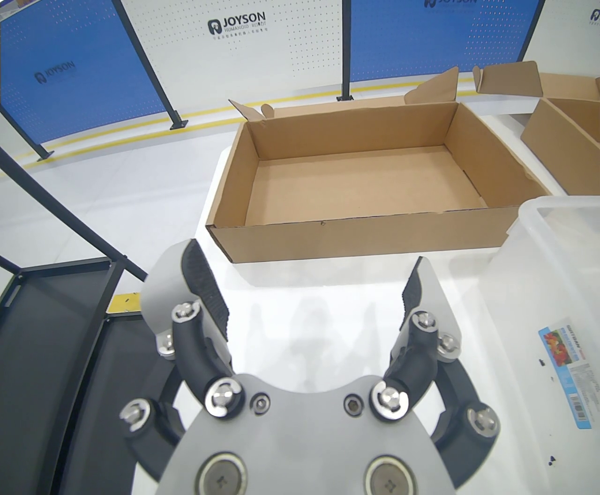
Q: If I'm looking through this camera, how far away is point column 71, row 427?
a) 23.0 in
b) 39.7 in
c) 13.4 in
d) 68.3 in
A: a
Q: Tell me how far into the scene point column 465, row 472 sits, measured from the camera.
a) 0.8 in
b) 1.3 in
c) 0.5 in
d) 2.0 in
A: d
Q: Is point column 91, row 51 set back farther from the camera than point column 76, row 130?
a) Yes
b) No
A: b
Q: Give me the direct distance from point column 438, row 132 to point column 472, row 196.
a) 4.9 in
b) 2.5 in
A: a
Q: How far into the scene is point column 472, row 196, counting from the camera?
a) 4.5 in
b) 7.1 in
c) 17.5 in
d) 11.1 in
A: d
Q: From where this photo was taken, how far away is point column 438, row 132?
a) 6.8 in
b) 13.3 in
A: b
